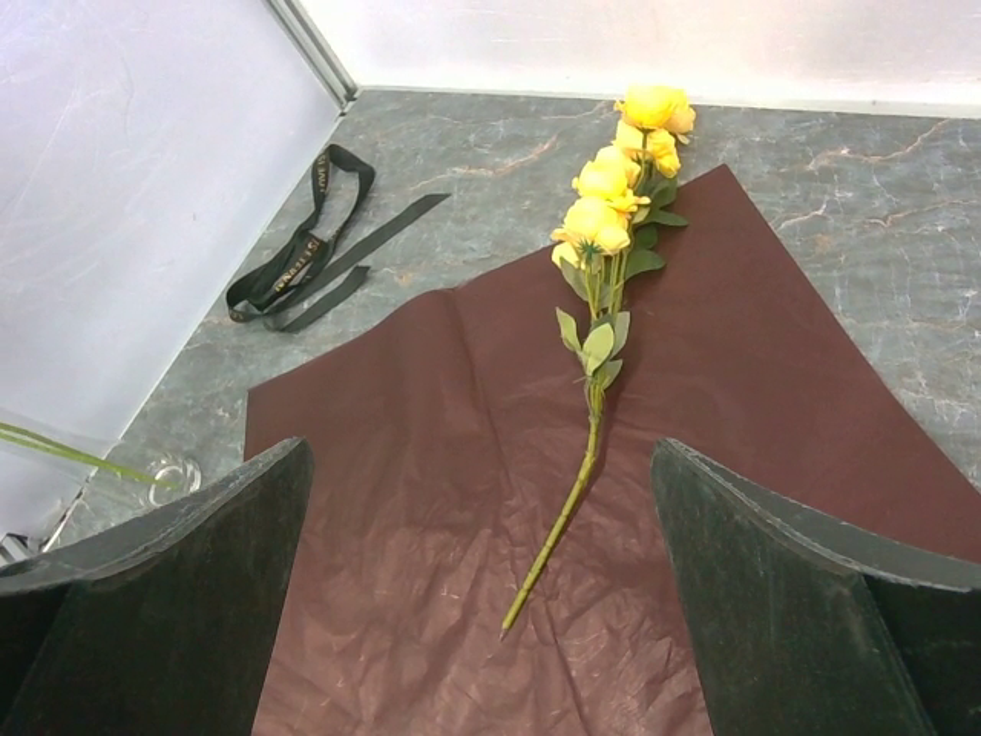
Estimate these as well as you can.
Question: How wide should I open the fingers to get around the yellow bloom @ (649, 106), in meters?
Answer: Best guess: 0.035 m.

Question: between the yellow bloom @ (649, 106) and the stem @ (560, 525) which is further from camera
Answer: The yellow bloom, by depth.

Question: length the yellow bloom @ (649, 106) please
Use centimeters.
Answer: Looks like 5.0 cm.

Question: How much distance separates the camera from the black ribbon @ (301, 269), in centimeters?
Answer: 69.1 cm or so.

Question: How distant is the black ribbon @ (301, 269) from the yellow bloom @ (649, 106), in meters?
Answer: Around 0.413 m.

